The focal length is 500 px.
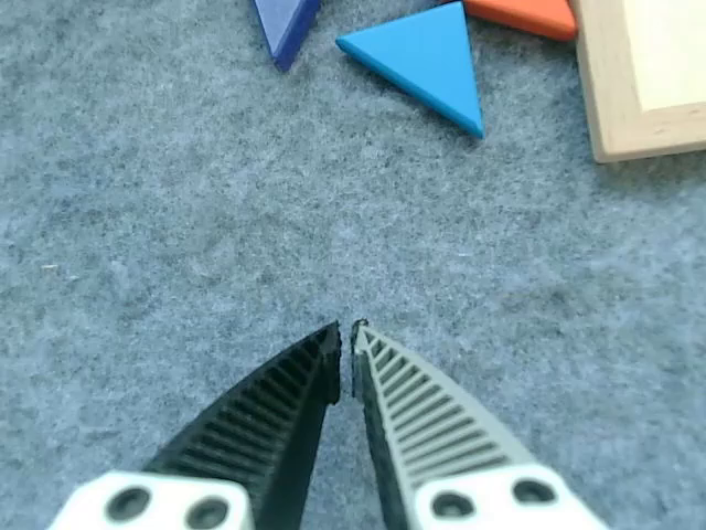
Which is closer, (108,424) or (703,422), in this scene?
(703,422)

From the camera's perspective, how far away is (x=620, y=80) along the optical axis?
0.119 m

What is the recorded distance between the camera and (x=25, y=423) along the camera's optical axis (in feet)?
0.462

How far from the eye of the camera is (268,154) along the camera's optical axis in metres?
0.135

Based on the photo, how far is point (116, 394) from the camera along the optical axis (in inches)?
5.40

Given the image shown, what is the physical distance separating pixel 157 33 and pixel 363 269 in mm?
89

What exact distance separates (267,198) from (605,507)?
11.2 centimetres

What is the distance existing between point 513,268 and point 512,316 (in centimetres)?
1.2

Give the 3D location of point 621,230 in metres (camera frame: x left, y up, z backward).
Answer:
(-0.064, 0.008, -0.120)

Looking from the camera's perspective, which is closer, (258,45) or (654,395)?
(654,395)

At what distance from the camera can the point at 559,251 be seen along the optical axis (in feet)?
0.400

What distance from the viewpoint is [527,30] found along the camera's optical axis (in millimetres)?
123

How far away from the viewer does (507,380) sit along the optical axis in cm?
12.2

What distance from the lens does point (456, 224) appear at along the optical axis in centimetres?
12.6

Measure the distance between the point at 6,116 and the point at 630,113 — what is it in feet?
0.562

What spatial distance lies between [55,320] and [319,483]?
0.283 ft

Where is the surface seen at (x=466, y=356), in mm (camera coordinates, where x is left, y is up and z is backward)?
(-28, -23, -124)

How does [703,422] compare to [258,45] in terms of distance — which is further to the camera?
[258,45]

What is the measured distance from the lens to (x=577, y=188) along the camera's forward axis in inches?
4.81

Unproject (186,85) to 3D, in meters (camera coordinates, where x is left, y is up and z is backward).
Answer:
(0.047, 0.050, -0.140)

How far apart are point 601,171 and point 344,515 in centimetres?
10.6
